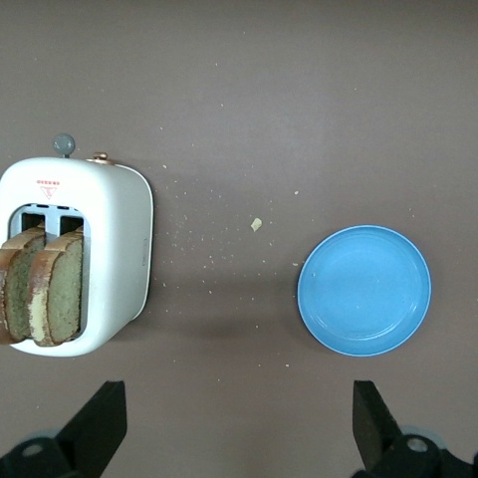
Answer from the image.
[request] If the bread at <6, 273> is the reference, is the blue plate at <364, 279> farther from the camera or closer?
[reply] Farther
[request] Ignoring left and right, is the toaster up or down from the bread in the picture?
[reply] Up
[request] Does forward motion of 100 millimetres put the gripper's fingertips on the far side of the point level with the toaster?
[reply] No
[request] Is moving the gripper left a move toward the toaster?
[reply] Yes
